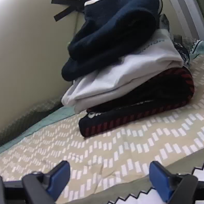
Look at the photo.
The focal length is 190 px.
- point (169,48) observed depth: 10.0 inches
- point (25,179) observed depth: 3.4 inches
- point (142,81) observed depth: 10.3 inches
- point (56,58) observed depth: 22.0 inches
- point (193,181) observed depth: 3.2 inches
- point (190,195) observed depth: 2.7 inches
